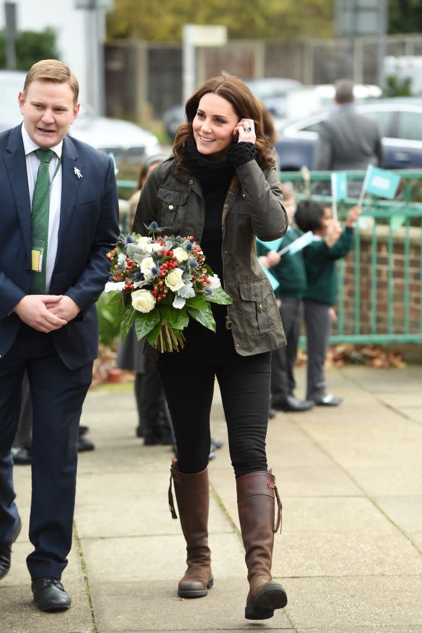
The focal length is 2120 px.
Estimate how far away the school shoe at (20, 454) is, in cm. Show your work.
Opposite edges: (21, 446), (21, 465)
Physical span parallel to the image plane: about 11.0 cm
Span in the image = 465 - 446 = 19 px
Distance from the camera = focal length * physical span / span in the image = 2120 * 11.0 / 19 = 1227.4 cm
